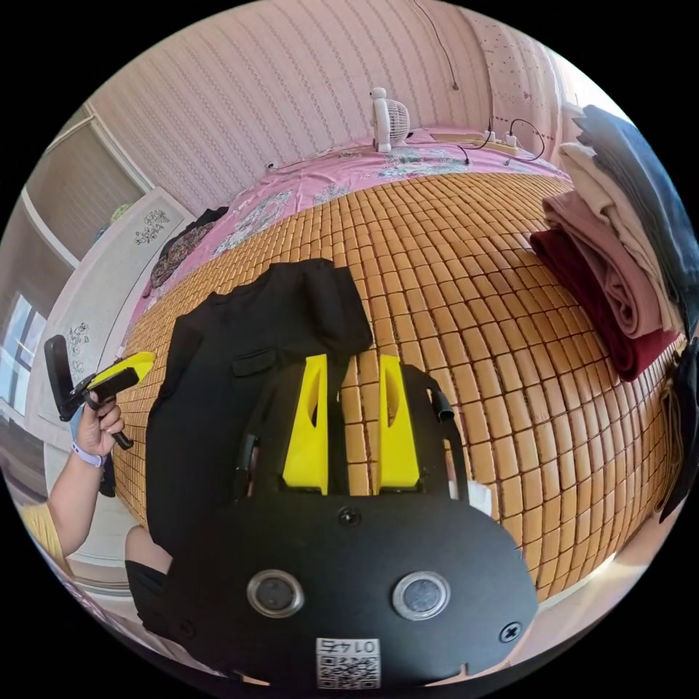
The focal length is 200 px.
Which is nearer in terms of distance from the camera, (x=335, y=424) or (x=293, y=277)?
(x=335, y=424)

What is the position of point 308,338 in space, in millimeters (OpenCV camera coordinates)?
(-49, -20, 231)

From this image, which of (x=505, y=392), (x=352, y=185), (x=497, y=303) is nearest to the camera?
(x=505, y=392)

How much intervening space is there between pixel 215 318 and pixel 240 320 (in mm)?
80

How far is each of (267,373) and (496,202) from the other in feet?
1.564

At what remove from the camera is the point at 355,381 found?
0.645 feet

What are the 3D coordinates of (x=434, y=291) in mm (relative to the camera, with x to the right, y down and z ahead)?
(96, -75, 217)

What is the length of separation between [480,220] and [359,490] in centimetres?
39.7

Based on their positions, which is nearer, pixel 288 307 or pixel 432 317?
pixel 432 317

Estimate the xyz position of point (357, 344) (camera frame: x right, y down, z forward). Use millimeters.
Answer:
(6, -13, 208)

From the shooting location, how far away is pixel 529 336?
0.517ft

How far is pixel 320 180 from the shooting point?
521 millimetres

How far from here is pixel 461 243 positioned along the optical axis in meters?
0.234

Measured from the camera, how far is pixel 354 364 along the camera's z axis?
20.6cm

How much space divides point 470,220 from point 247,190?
4.220 ft

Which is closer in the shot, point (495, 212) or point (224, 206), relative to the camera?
point (495, 212)

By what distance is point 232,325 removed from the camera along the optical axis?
300 mm

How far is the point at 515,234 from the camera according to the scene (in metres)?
0.213

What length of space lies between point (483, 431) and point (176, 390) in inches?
17.73

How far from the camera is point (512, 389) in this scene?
0.147m

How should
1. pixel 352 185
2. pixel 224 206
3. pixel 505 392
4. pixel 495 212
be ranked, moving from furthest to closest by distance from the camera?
1. pixel 224 206
2. pixel 352 185
3. pixel 495 212
4. pixel 505 392

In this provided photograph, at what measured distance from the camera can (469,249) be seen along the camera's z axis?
0.228 m

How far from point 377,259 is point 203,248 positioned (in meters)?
0.762
